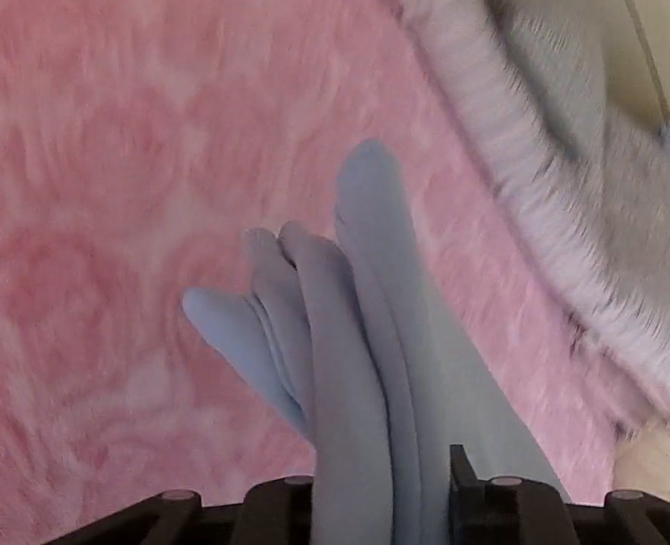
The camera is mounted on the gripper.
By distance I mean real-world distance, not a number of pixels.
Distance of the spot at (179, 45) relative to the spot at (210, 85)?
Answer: Approximately 4.4 centimeters
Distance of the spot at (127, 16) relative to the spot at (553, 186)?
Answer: Approximately 68.4 centimeters
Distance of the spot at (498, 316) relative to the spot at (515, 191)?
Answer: Approximately 19.9 centimeters
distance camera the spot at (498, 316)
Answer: Approximately 80.0 centimeters
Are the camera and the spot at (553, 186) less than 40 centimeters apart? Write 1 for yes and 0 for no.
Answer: 0
